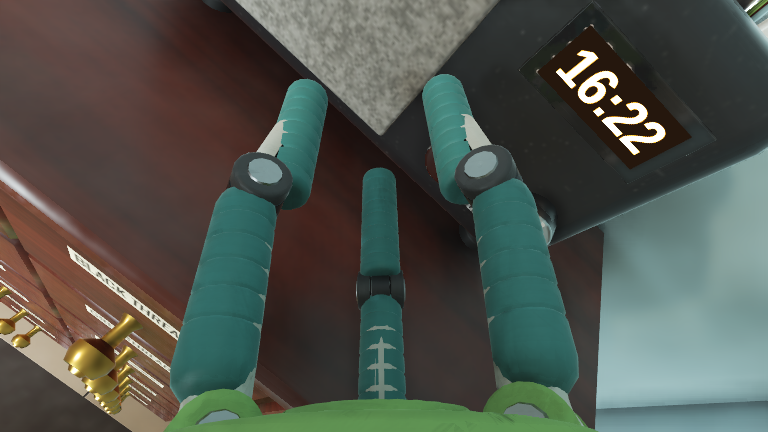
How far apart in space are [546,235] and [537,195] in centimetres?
1.9

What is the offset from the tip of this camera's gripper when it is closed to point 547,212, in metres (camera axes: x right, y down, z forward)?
(0.077, 0.023, 0.038)

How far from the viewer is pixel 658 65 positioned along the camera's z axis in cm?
12.3

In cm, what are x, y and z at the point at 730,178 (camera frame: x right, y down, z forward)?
(26.2, -2.8, 27.6)

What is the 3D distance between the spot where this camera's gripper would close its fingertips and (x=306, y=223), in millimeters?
67

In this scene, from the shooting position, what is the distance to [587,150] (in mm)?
151

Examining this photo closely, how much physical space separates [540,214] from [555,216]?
0.46 inches

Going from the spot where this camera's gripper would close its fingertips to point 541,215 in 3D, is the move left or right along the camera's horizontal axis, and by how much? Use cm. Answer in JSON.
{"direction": "right", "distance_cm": 7.3}

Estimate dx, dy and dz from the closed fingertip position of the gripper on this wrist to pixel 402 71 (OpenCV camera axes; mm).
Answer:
(11, -40, 35)

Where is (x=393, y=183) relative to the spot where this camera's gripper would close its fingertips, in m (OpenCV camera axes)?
(0.006, 0.011, 0.021)

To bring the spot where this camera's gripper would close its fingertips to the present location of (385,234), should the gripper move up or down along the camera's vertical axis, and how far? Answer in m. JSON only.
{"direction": "down", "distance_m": 0.031}

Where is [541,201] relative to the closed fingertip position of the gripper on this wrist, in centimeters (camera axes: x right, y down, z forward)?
(7.5, 1.8, 4.1)

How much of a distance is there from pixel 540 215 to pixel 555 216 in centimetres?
1.2

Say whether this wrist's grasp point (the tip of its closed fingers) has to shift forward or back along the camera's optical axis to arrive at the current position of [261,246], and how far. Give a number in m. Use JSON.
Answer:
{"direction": "back", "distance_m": 0.052}

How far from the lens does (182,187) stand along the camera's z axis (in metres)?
0.154

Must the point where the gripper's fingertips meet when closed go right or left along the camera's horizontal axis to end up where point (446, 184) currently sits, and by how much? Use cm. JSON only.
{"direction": "right", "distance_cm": 1.8}

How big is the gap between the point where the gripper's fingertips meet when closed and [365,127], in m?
0.072

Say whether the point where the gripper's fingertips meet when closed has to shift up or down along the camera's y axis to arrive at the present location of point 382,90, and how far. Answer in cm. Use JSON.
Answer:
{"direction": "up", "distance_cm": 3.5}

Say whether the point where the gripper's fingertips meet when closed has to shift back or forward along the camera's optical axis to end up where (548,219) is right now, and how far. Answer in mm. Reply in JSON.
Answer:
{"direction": "forward", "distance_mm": 37}

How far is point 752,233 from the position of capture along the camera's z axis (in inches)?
11.52
